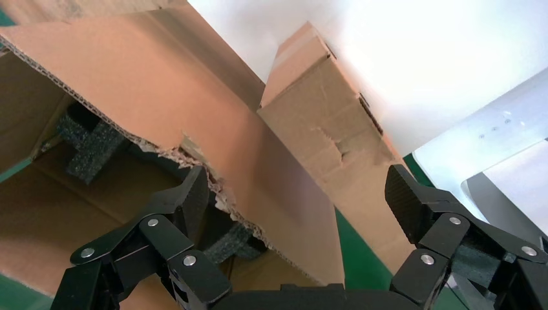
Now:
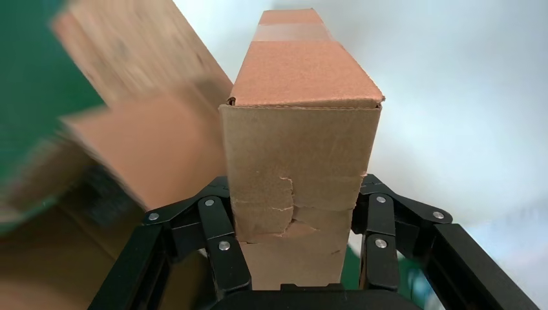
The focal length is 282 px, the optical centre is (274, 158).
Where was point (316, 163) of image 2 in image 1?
moved
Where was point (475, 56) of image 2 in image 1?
out of view
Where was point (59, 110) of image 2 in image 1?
hidden
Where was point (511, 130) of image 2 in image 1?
[485, 16]
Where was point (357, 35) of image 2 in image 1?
out of view
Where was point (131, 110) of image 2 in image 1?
[84, 35]
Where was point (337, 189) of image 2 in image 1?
moved
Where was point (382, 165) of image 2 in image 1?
[361, 77]
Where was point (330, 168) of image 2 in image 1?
moved
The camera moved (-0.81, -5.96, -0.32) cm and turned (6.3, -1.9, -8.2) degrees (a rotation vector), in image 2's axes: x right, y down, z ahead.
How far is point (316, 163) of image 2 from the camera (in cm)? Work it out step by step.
In image 1: it moved, so can't triangulate
Depth by eye ≈ 10.7 cm
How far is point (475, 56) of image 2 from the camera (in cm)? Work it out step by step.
In image 1: out of view, so can't triangulate
Depth by eye ≈ 32.7 cm
